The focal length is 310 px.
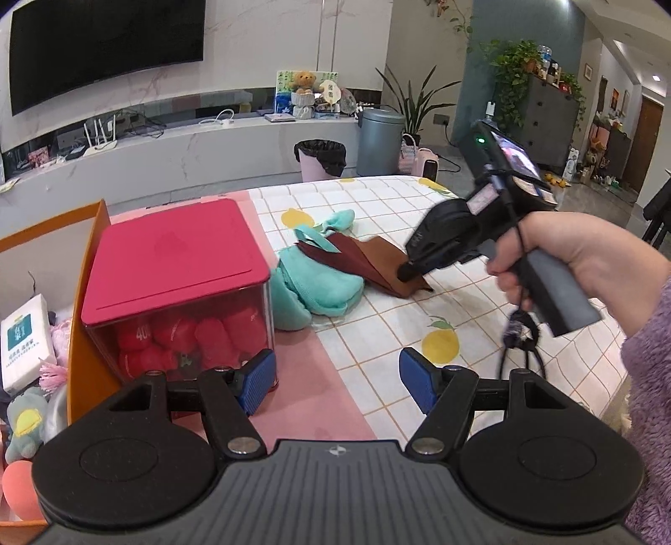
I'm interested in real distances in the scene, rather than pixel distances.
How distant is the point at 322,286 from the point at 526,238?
187 millimetres

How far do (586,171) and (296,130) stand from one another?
3.644m

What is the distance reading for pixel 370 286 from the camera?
349 mm

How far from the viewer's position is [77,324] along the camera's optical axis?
0.418 ft

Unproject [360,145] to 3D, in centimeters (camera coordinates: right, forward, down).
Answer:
(14.0, 168.0, -76.9)

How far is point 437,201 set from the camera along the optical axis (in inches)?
21.70

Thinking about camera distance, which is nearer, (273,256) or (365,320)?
(365,320)

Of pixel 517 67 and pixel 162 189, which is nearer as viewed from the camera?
pixel 162 189

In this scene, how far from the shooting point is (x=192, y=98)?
1.407m

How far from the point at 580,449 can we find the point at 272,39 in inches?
76.72

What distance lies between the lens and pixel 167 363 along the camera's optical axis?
18.3 cm

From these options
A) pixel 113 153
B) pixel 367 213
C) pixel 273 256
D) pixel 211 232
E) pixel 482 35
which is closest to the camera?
pixel 211 232

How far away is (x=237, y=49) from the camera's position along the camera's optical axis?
1.315 meters

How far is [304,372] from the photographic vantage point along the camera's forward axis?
256mm

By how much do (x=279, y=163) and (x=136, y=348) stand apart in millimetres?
1614

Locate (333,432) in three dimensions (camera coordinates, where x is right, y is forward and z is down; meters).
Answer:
(-0.002, 0.217, 0.115)

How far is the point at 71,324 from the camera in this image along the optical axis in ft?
0.404

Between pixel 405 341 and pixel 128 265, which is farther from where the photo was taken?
pixel 405 341

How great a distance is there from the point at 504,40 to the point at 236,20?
2165 millimetres

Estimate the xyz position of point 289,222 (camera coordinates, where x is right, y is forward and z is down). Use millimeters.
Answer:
(-67, 444, -82)

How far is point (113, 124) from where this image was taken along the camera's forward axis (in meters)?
1.215

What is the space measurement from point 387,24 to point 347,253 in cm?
202.9

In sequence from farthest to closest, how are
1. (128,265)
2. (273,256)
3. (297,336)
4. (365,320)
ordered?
(273,256) > (365,320) > (297,336) > (128,265)
